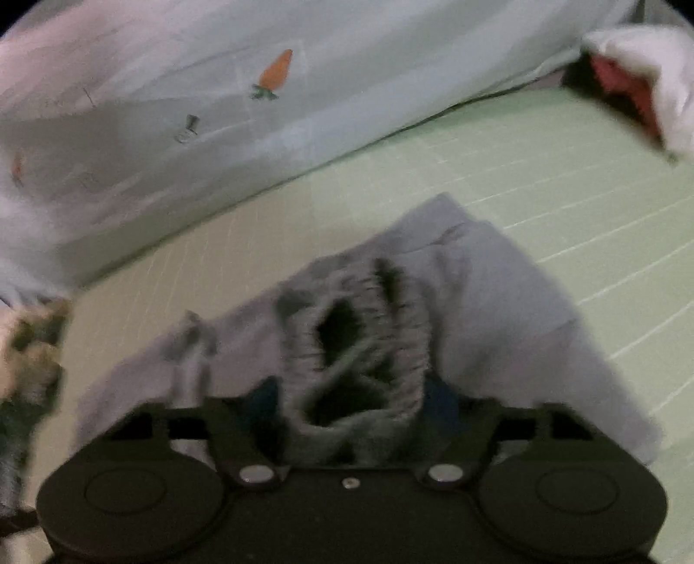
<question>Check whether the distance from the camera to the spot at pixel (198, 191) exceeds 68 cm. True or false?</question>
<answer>False.</answer>
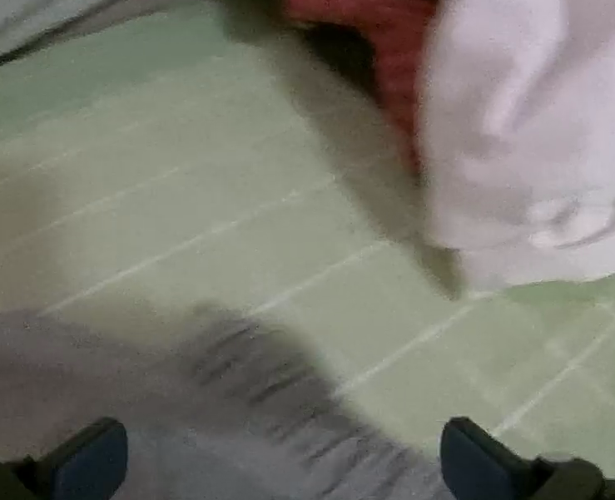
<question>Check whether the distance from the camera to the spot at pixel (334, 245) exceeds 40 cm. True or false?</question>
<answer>False.</answer>
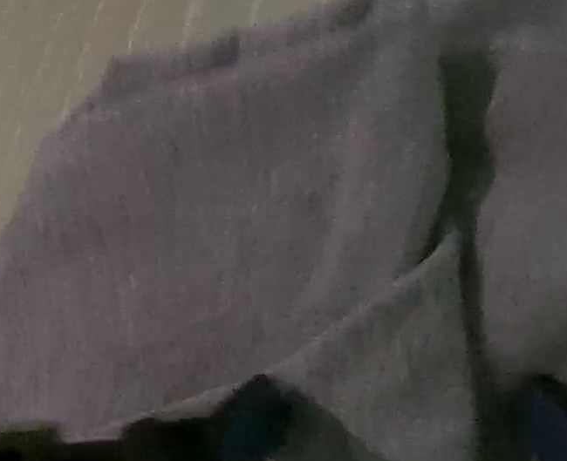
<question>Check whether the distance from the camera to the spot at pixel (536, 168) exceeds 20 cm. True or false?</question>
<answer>False.</answer>
